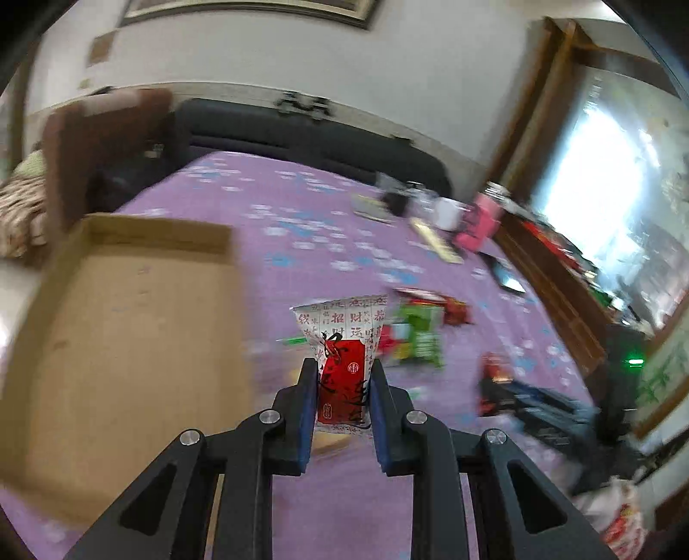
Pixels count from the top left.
The open cardboard box @ [129, 328] or the purple flowered tablecloth @ [302, 233]: which one is farther away from the camera? Reply in plain English. Answer: Of the two, the open cardboard box @ [129, 328] and the purple flowered tablecloth @ [302, 233], the farther is the purple flowered tablecloth.
does the spot at [496, 380] sit further than 40 cm away from the lens
(Y/N) Answer: N
How far away does the spot at [215, 131] sit from the point where this was shot? Round it. Reply in plain English. Answer: The spot at [215, 131] lies at roughly 117 cm from the camera.
depth from camera for the spot at [170, 291]
Round it. Reply in plain English. Answer: The picture puts the spot at [170, 291] at a depth of 23 cm.
How far from the camera would you say the spot at [317, 166] is? Round it. Reply in plain English. Answer: The distance from the camera to the spot at [317, 166] is 138 cm.
Looking at this photo, what's the depth of the spot at [378, 135]? Round it. Reply in plain English. Answer: The spot at [378, 135] is at a depth of 144 cm.
